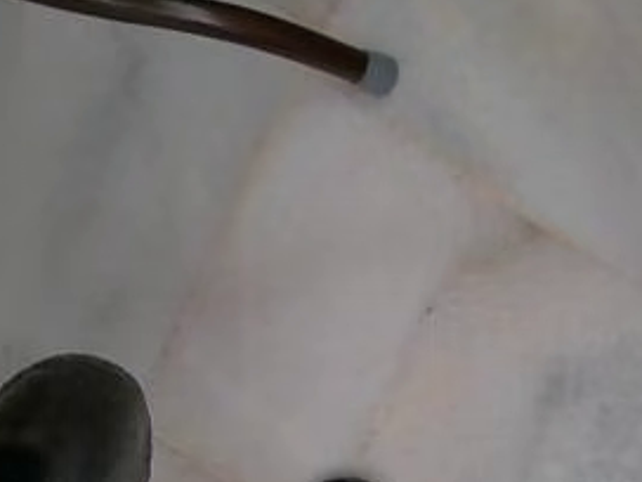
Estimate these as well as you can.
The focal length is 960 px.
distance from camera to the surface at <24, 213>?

26.2 inches.

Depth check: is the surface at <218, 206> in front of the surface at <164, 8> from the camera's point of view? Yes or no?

No.

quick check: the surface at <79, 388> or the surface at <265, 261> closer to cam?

The surface at <79, 388>.

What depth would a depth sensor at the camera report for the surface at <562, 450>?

23.7 inches.

